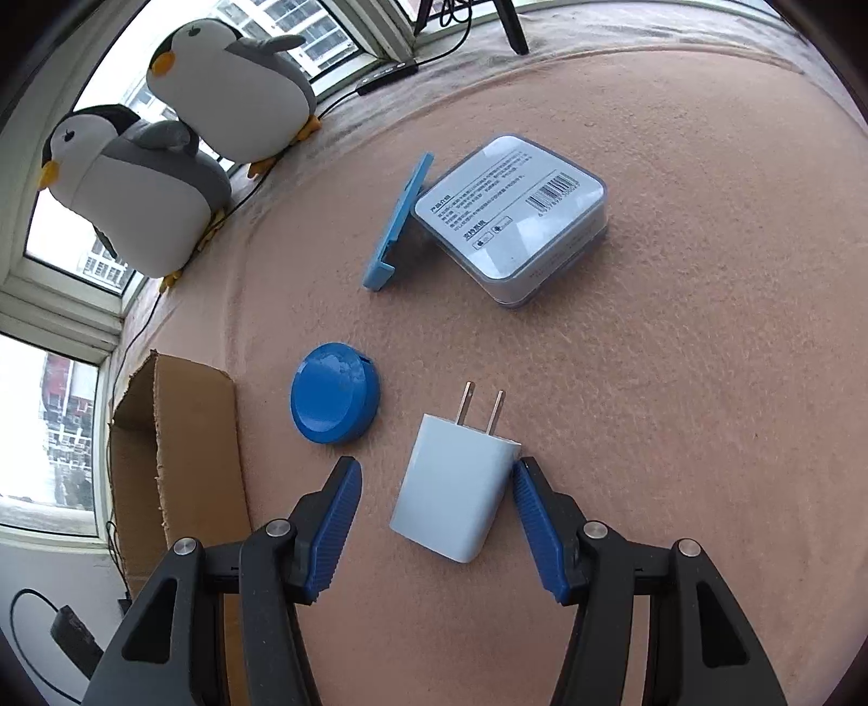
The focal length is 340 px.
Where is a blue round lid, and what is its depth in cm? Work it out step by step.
Location: (336, 383)
Edges: (334, 342), (334, 443)
Size in pixels = 443 - 342 = 101 px
Real size ~ 4.9 cm
Depth = focal length * real size / size in pixels = 340 * 4.9 / 101 = 16.5 cm
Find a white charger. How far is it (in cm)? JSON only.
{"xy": [459, 466], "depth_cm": 11.7}
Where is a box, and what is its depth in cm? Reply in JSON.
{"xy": [173, 437], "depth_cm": 14.2}
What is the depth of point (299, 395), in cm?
16.1
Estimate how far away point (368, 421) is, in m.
0.15
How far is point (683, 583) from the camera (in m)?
0.05
